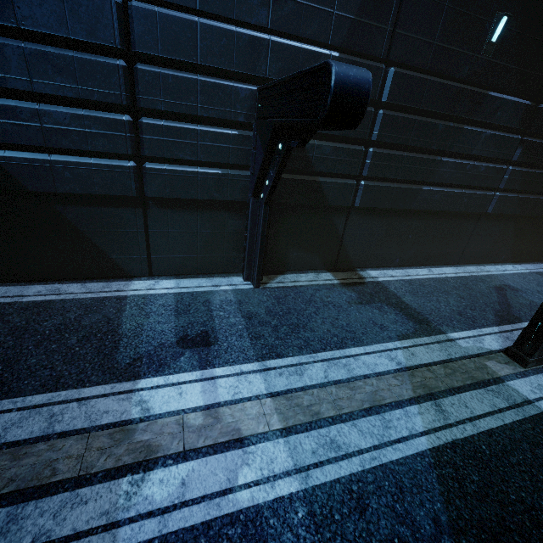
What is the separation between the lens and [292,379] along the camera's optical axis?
5.12 metres

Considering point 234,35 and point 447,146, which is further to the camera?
point 447,146

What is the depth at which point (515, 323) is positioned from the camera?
310 inches

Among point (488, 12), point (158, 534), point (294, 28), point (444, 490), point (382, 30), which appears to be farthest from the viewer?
point (488, 12)

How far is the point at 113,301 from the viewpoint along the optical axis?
6.57 m

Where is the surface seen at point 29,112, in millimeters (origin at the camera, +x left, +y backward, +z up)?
(4680, -5246, 3074)

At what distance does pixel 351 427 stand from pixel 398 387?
1.43m

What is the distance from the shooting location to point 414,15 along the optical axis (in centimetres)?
667

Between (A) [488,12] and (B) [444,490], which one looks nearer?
(B) [444,490]

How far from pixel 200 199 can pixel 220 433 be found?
17.3 ft

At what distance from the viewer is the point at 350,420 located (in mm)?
4531

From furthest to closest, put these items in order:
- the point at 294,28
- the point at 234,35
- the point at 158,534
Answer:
the point at 294,28 > the point at 234,35 > the point at 158,534

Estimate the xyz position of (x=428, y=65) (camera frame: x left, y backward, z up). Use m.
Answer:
(-4.25, -7.34, 5.56)

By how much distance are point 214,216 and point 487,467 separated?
24.3 ft

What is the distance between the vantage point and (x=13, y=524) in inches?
115

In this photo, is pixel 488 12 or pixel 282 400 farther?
pixel 488 12

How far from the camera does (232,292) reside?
7574 mm

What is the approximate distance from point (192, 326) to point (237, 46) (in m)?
6.09

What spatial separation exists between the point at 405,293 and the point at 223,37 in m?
8.26

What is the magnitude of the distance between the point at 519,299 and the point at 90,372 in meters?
12.6

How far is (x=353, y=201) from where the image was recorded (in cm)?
857

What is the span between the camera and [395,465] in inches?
155

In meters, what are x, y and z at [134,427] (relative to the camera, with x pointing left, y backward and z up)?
(2.00, -3.96, -2.27)
